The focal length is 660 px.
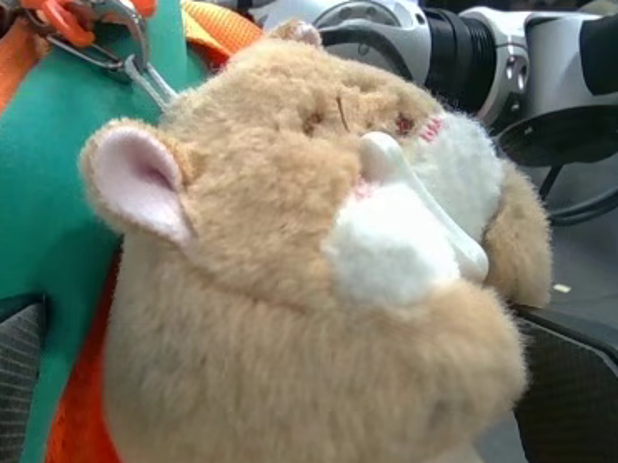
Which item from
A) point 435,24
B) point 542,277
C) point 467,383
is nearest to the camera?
point 467,383

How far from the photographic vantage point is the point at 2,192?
0.307ft

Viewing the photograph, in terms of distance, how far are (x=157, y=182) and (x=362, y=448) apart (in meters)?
0.043

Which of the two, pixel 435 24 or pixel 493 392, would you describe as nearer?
pixel 493 392

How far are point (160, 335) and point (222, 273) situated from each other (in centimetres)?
1.2

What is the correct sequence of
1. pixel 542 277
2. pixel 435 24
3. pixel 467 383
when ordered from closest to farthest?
pixel 467 383, pixel 542 277, pixel 435 24

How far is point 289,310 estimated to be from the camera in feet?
0.265

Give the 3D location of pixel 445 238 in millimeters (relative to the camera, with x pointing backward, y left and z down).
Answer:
(-90, -18, 1)

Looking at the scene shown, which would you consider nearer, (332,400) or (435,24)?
(332,400)

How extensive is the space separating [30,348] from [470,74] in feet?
0.991

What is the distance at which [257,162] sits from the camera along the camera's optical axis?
0.092 metres

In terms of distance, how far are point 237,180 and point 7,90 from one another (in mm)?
46

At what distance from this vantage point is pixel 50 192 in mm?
97

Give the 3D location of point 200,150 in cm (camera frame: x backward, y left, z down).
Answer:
(-9.1, 1.5, -1.1)

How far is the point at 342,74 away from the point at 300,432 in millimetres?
59

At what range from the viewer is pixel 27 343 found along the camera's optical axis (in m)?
0.088

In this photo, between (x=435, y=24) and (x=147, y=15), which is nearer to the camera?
(x=147, y=15)

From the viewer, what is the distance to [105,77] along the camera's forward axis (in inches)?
4.46

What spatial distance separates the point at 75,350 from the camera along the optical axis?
96 mm

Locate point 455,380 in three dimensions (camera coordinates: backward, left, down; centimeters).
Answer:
(-7.8, -1.7, 1.8)

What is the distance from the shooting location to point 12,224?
0.094 m

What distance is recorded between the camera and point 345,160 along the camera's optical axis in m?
0.095
